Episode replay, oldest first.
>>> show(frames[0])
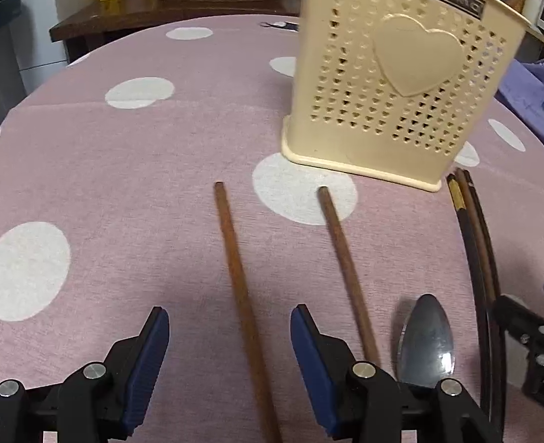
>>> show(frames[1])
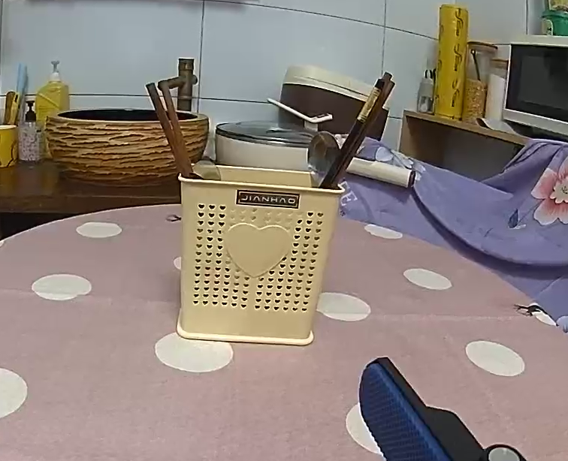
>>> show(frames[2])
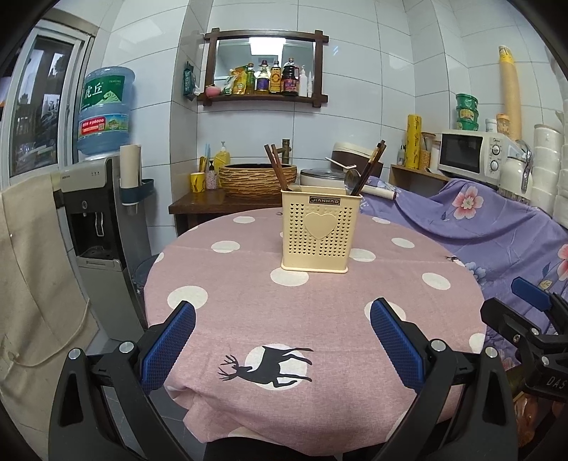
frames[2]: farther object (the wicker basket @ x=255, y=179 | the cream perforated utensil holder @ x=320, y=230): The wicker basket
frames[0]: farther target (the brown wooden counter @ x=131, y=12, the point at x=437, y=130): The brown wooden counter @ x=131, y=12
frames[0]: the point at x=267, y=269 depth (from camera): 16.0 cm
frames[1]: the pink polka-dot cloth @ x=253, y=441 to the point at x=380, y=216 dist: 75.3 cm
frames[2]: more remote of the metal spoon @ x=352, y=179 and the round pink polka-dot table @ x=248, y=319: The metal spoon
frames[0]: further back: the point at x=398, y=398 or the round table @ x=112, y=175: The round table @ x=112, y=175
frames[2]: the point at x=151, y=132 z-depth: 78.5 cm
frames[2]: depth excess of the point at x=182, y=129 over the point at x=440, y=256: 45.2 cm
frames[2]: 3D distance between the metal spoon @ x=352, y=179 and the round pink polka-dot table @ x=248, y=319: 30.5 cm
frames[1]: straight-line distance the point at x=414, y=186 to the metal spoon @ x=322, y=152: 62.5 cm
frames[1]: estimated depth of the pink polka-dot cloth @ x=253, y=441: 31.0 cm
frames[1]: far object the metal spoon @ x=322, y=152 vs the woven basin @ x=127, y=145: The woven basin
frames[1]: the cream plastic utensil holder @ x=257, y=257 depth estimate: 41.1 cm
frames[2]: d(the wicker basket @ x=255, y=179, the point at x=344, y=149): 53.8 cm
